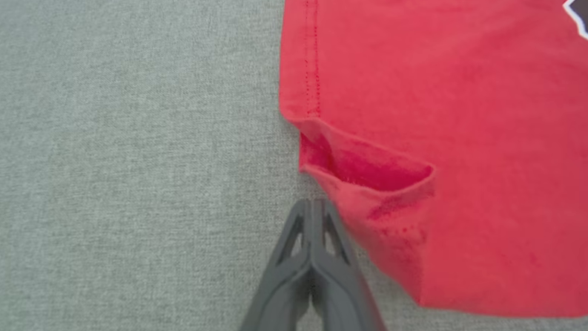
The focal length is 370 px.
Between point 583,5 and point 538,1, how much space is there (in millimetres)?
21

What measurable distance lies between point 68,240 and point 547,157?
0.193 m

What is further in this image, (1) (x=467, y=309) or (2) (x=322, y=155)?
(2) (x=322, y=155)

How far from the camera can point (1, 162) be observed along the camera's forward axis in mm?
170

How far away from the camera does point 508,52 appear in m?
0.160

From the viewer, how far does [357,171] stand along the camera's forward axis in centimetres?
13.7

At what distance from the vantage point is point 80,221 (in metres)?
0.150

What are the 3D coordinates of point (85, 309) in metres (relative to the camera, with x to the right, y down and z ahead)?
(-0.078, 0.054, 0.136)

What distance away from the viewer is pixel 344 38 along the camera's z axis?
0.570 ft

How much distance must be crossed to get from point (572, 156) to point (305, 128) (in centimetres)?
10.6

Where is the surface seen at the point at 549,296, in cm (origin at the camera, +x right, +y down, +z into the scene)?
(8.7, 4.5, 11.9)

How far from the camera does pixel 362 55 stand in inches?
6.62

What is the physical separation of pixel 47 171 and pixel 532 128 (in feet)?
0.682

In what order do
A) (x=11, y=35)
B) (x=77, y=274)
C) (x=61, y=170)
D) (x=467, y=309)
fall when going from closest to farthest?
(x=467, y=309) → (x=77, y=274) → (x=61, y=170) → (x=11, y=35)

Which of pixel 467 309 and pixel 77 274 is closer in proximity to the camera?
pixel 467 309

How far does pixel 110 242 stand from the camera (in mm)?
145

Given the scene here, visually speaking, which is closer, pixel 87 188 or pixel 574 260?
pixel 574 260

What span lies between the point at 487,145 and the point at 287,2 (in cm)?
12.2

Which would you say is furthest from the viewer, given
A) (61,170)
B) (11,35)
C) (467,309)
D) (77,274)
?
(11,35)

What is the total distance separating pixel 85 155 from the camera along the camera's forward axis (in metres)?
0.164

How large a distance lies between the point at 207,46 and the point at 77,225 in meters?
0.102

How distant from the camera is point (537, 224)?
5.02 inches

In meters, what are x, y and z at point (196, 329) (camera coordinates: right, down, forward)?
(-0.035, 0.059, 0.129)
